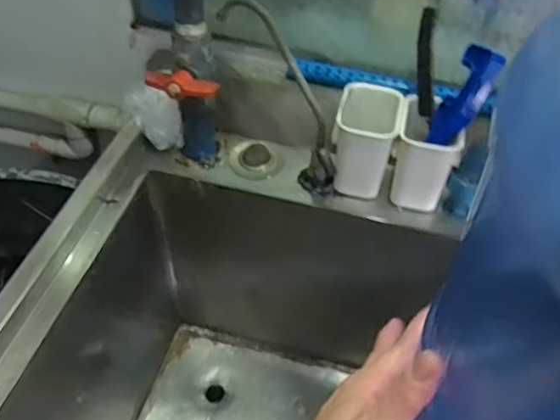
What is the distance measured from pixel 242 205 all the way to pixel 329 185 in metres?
0.269

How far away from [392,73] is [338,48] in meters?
0.080

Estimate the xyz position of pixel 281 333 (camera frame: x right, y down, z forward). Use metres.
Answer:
(0.002, 0.218, 1.009)

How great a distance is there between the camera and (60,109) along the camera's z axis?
924 millimetres

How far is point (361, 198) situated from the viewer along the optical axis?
73.0 centimetres

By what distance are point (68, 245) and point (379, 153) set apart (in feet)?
1.209

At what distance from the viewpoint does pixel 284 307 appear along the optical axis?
39.62 inches

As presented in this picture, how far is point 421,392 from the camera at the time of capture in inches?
11.82

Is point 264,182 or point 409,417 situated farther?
point 264,182

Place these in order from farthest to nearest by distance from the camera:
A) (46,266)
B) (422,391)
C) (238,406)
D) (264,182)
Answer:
1. (238,406)
2. (264,182)
3. (46,266)
4. (422,391)

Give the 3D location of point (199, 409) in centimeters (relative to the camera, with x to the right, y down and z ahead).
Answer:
(-12.8, 31.9, 92.0)

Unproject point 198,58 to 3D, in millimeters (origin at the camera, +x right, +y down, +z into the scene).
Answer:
(-96, -178, 678)

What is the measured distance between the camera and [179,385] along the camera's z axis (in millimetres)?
946

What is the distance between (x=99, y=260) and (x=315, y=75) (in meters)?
0.356

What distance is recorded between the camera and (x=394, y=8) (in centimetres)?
72.4

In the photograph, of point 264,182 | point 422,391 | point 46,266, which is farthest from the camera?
point 264,182

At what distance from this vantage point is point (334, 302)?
3.274 ft

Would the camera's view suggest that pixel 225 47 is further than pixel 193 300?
No

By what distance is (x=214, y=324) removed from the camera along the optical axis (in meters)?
1.002

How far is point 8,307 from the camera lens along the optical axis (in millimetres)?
576

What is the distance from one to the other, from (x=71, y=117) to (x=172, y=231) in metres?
0.242

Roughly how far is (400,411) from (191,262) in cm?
70.5

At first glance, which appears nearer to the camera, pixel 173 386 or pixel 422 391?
pixel 422 391
